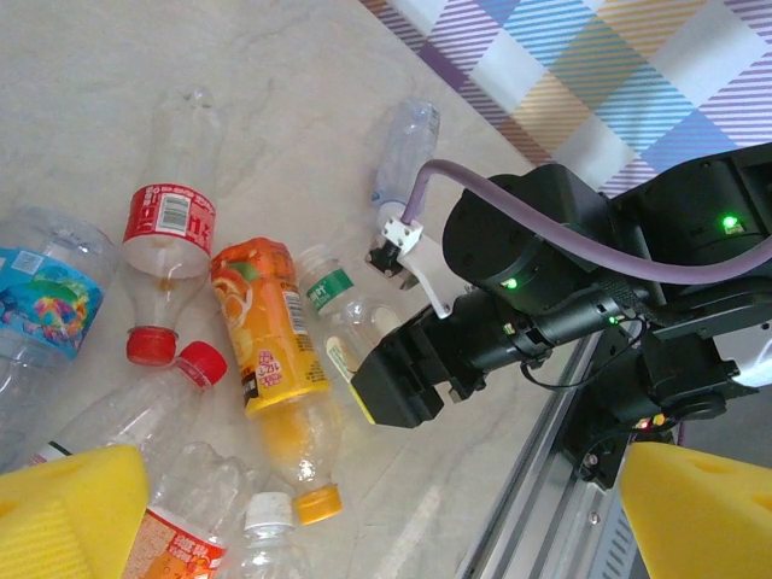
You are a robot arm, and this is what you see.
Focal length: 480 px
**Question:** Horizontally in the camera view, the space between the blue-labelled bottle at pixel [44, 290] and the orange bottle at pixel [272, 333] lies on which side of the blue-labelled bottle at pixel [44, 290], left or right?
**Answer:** right

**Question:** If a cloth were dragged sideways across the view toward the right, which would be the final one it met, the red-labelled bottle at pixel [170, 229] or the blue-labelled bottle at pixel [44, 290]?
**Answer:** the red-labelled bottle

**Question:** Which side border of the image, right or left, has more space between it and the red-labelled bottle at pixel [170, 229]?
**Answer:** right

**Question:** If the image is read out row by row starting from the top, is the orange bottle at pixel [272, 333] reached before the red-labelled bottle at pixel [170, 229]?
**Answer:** no

